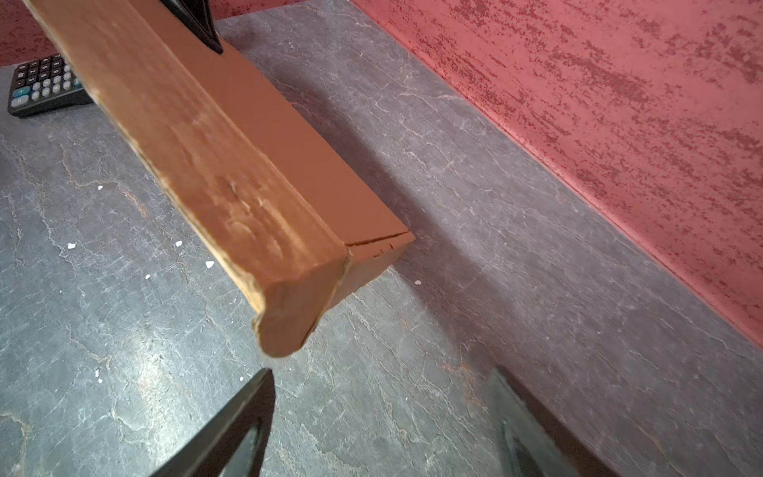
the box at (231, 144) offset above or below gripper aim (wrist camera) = Up 7 centimetres
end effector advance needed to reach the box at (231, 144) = 5 centimetres
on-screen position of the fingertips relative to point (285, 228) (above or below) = Below
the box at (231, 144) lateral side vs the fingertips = Left
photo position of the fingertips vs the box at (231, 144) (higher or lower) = Lower
